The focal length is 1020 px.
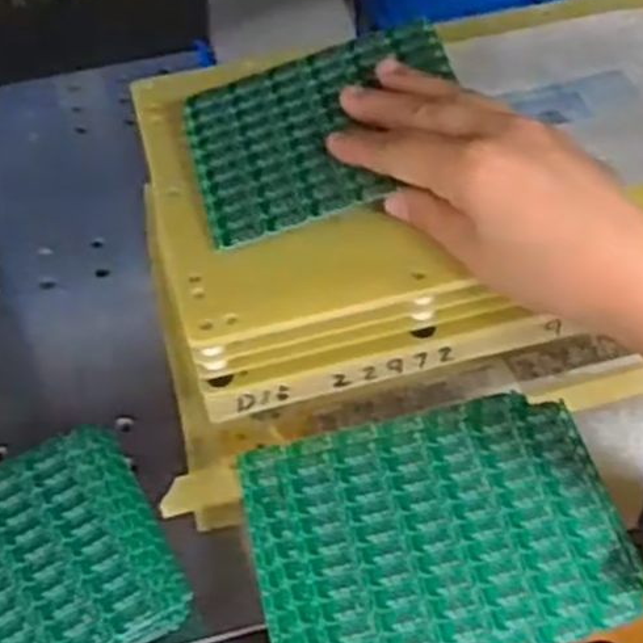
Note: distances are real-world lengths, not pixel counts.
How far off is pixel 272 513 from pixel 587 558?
0.409ft

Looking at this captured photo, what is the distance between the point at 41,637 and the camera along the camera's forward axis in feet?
1.232

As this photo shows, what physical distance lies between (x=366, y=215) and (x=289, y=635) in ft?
0.585

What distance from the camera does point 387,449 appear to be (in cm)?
42.4

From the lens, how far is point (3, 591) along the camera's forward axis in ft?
1.279

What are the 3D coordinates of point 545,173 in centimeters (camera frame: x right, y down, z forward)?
(8.4, -5.5, 38.2)

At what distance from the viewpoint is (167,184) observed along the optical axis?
0.484m

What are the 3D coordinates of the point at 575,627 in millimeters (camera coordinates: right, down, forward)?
(92, 111, 361)

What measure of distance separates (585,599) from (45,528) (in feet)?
0.695

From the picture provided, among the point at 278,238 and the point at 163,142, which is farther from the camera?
the point at 163,142

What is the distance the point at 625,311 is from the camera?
1.206 ft

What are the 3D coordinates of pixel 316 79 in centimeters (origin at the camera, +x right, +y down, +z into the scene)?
(-0.2, -11.2, 48.8)

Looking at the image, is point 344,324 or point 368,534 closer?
point 368,534

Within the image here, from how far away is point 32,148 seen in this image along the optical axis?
0.675 meters

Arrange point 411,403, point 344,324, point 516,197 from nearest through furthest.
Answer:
point 516,197 → point 344,324 → point 411,403

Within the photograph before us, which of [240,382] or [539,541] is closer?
[539,541]

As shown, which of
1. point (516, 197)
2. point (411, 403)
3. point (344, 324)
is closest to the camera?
point (516, 197)

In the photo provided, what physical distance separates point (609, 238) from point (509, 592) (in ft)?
0.445

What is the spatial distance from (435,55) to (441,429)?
6.84 inches

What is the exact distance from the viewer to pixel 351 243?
1.445ft

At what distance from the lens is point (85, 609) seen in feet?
1.252

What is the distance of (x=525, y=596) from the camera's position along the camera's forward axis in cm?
37.1

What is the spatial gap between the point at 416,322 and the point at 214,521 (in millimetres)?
126
